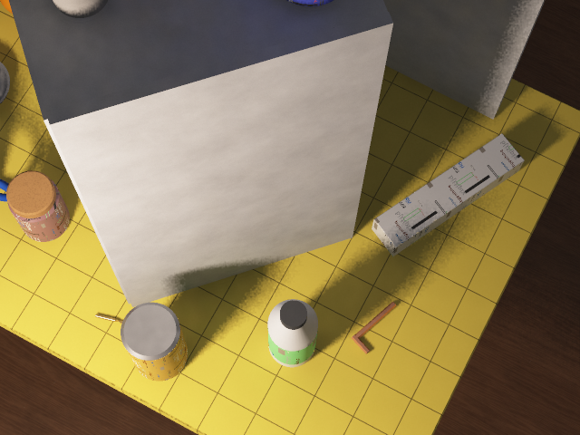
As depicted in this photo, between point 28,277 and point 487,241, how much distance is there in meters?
0.57

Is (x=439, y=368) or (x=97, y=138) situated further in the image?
(x=439, y=368)

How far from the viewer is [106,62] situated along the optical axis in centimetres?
91.7

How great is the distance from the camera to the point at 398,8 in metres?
1.38

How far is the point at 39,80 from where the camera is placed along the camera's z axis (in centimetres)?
91.2

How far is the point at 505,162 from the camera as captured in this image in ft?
4.72

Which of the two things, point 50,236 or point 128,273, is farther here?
point 50,236

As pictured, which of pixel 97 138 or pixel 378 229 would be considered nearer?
pixel 97 138

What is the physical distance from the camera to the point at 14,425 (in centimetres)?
211.6

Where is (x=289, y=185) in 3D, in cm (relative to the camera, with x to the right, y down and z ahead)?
(0.0, -3.3, 119.8)

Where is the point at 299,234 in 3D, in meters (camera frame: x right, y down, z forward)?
(0.011, 0.020, 1.361)

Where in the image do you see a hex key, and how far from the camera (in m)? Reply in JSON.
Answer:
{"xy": [370, 325], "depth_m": 1.401}

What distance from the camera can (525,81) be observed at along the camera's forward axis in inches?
92.85

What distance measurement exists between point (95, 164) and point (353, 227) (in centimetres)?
48.5

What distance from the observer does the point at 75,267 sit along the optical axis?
1428mm

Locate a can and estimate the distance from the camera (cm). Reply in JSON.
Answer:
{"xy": [154, 341], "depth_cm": 127.4}

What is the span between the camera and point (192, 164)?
3.489 feet

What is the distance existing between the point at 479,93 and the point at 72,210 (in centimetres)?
53.1

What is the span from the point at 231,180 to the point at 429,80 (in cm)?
45.5
